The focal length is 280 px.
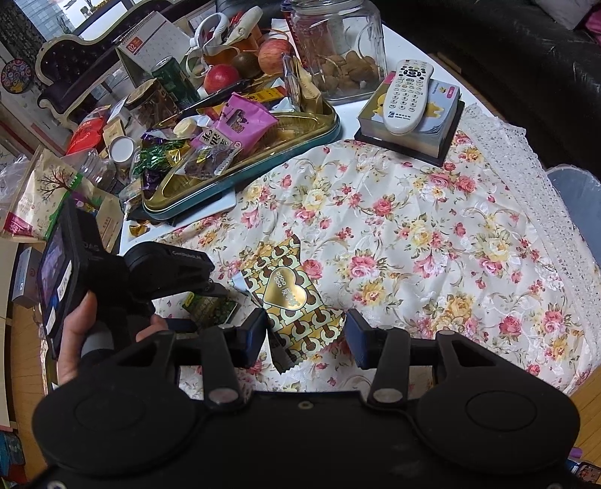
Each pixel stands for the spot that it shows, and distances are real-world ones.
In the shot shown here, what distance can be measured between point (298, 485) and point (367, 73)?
1.528ft

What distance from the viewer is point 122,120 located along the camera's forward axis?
0.52m

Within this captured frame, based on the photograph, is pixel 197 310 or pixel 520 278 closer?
pixel 520 278

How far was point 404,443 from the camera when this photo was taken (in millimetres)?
42

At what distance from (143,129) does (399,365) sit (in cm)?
65.5

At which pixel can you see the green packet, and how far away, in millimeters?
(210, 309), 306 millimeters

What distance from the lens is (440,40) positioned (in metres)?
0.73

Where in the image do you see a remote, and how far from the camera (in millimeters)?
[408, 94], 297 millimeters

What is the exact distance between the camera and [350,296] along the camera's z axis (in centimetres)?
28.4

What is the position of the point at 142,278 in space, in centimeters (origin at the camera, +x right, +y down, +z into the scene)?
(-11.8, 2.2, 17.4)

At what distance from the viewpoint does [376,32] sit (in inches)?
11.90

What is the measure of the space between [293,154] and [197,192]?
0.14 metres

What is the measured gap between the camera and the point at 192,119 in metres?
0.36

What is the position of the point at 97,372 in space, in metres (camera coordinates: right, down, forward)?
(-0.055, 0.033, 0.052)

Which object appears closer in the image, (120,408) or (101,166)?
(120,408)

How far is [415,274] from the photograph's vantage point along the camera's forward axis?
0.899 feet

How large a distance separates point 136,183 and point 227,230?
209mm

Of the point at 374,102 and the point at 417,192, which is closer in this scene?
the point at 417,192

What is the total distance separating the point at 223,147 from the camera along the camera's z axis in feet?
1.07

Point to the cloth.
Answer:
[564, 233]
